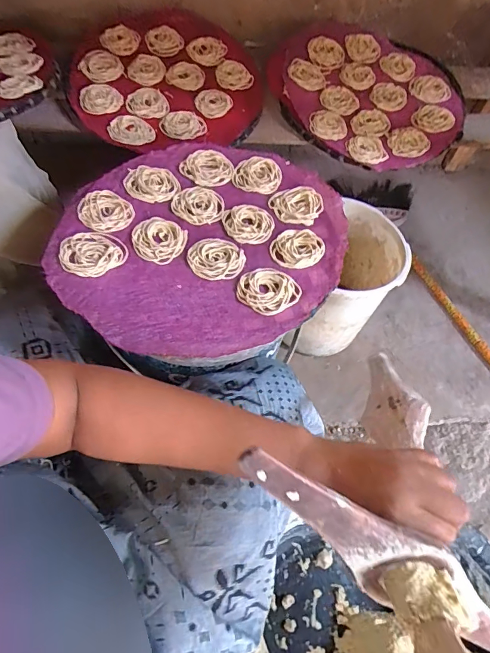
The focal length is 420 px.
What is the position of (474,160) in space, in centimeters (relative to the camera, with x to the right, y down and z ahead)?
(73.9, -53.4, 136.3)

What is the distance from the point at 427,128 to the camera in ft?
2.59

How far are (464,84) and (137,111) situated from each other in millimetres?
694

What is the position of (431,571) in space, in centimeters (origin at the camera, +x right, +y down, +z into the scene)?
(12.7, 16.8, 29.0)

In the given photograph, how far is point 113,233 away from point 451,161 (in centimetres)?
120.8

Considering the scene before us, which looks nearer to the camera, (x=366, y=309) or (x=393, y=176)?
(x=366, y=309)

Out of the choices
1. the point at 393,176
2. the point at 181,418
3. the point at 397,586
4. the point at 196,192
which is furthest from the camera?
the point at 393,176

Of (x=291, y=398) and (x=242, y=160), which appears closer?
(x=291, y=398)

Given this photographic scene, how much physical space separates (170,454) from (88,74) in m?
0.73

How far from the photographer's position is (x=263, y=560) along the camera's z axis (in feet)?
1.52

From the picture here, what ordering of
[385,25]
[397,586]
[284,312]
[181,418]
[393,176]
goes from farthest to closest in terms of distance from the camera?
[393,176]
[385,25]
[284,312]
[181,418]
[397,586]

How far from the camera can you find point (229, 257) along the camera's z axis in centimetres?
53.5

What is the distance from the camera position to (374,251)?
0.85 metres

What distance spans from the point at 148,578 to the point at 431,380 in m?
0.71

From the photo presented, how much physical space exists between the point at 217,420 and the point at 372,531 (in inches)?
5.71

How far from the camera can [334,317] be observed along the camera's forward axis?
0.76 meters

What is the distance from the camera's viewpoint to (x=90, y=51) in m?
0.77

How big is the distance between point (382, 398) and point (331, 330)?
0.34 m

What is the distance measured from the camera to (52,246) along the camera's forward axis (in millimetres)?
505

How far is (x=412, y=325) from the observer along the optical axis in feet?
3.22

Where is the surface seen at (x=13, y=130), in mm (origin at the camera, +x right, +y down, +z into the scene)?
(-364, -308, 667)

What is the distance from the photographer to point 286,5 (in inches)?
39.92

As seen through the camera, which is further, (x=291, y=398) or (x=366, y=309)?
(x=366, y=309)
